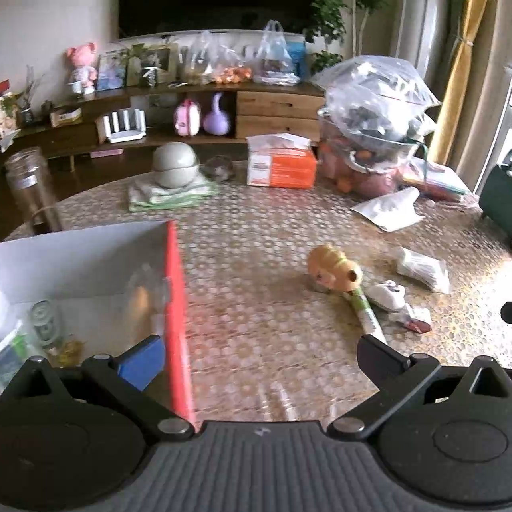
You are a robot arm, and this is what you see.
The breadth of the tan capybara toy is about 0.046 m.
